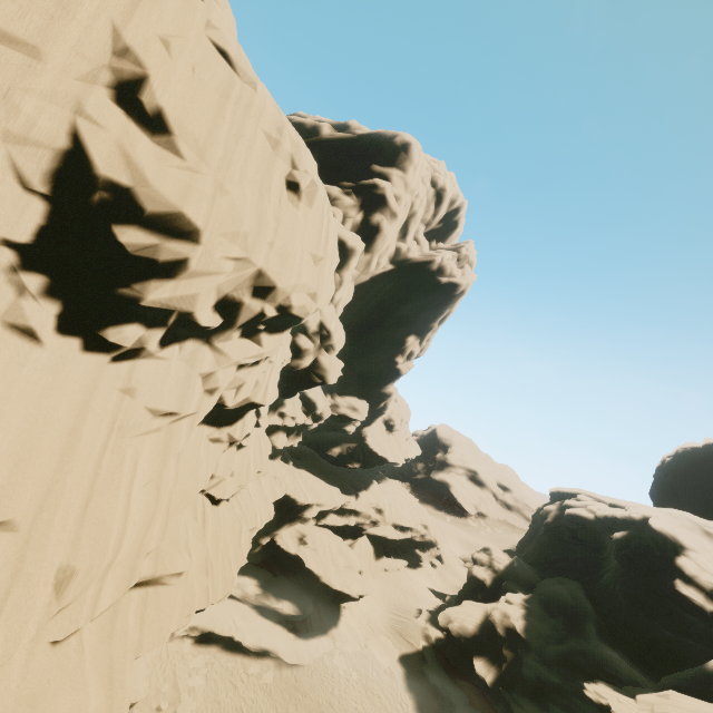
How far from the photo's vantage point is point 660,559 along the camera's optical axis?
27391mm

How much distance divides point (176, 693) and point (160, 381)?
24.5 metres

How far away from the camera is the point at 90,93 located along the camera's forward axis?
7.97 m

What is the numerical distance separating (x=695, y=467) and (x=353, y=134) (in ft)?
191

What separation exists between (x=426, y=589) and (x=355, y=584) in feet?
62.8

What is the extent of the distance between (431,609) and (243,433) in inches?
1460

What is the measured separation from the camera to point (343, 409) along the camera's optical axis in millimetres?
40656

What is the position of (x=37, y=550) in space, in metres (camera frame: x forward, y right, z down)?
(6.35, -5.69, 3.46)

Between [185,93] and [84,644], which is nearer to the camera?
[84,644]

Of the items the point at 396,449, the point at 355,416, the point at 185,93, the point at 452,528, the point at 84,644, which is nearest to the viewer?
the point at 84,644

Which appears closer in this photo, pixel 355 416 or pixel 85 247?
pixel 85 247

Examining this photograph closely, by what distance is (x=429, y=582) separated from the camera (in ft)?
162

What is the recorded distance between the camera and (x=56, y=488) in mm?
6867

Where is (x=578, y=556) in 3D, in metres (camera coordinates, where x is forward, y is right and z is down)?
(36.56, 22.79, 20.51)

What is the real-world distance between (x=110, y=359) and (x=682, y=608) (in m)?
38.1

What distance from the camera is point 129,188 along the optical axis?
843cm

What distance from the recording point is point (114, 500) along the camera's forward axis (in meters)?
7.86

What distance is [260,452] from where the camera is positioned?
20484 mm

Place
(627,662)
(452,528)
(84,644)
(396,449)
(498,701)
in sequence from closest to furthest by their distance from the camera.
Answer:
(84,644) < (498,701) < (627,662) < (396,449) < (452,528)

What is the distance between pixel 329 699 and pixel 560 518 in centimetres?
3066

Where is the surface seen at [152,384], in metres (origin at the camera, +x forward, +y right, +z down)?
(9.39, -5.38, 0.75)

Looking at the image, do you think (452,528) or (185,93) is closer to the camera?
(185,93)

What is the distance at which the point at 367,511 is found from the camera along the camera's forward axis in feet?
152
